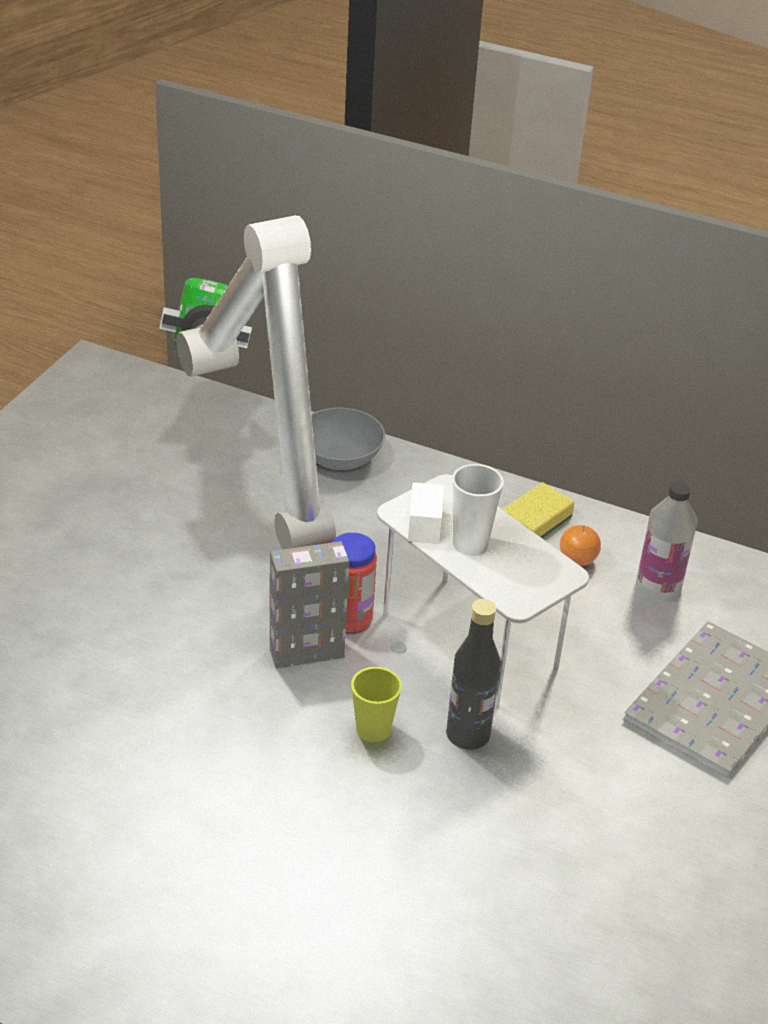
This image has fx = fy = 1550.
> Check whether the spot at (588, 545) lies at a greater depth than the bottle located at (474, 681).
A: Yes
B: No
A
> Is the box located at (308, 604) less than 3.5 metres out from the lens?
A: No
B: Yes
B
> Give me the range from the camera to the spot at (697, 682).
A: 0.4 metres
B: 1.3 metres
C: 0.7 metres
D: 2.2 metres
D
